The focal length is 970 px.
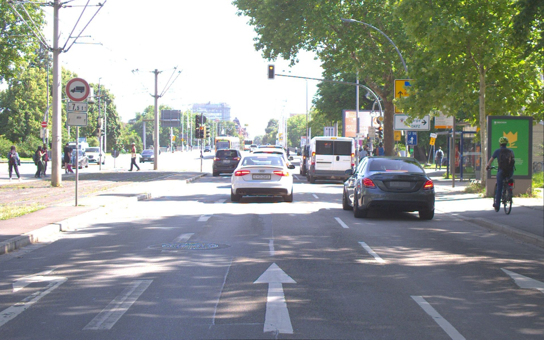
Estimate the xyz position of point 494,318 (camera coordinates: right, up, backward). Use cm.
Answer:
(209, -141, -904)

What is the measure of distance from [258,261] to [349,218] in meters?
8.81

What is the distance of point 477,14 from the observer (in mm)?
31178

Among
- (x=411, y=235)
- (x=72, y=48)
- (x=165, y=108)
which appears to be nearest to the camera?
(x=411, y=235)

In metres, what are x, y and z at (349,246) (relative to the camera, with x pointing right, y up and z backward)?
(1.24, -1.24, -15.24)

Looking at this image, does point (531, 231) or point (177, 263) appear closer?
point (177, 263)

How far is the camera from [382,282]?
1111 cm

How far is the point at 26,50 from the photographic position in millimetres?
62455

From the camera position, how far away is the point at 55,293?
34.3ft

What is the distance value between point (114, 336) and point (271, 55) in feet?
175

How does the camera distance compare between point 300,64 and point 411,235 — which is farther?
point 300,64

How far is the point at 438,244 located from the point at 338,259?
304 cm

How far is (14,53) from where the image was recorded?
66781mm

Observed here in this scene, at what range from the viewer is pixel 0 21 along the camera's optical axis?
192ft

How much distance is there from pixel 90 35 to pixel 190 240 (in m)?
22.8

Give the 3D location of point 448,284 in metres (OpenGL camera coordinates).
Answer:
(2.06, -1.35, -11.17)

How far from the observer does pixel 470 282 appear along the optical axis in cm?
1148

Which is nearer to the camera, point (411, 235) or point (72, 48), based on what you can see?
point (411, 235)

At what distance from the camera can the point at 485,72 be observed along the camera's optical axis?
34.0 m

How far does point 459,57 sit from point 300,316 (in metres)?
27.3

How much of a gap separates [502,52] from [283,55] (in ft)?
105

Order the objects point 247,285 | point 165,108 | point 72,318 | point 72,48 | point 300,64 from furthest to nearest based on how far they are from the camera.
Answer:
point 165,108 → point 300,64 → point 72,48 → point 247,285 → point 72,318

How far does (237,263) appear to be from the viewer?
12802mm
